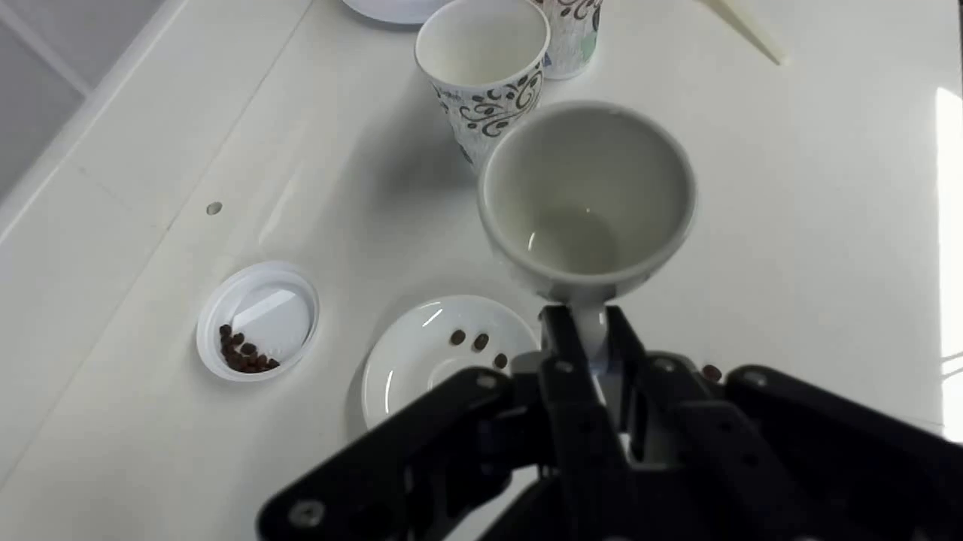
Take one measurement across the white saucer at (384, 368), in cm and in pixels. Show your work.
Real size ≈ 11.3 cm
Edge pixels: (361, 379), (520, 316)
Size in the image = sqrt((520 - 361)^2 + (379 - 316)^2) = 171 px
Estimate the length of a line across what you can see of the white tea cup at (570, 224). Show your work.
Real size ≈ 6.2 cm
Edge pixels: (532, 288), (637, 114)
Size in the image = sqrt((637 - 532)^2 + (288 - 114)^2) = 203 px
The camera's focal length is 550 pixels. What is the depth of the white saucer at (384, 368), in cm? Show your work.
Distance = focal length * real size / size in the image = 550 * 11.3 / 171 = 36.3 cm
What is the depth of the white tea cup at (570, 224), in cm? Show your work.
Distance = focal length * real size / size in the image = 550 * 6.2 / 203 = 16.8 cm
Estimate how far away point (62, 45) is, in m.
0.386
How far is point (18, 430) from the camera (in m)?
0.389
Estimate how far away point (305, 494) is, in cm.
8.8
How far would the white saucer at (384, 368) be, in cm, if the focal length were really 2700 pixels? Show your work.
Distance = focal length * real size / size in the image = 2700 * 11.3 / 171 = 178.4 cm
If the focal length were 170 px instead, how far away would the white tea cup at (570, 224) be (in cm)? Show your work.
Distance = focal length * real size / size in the image = 170 * 6.2 / 203 = 5.2 cm
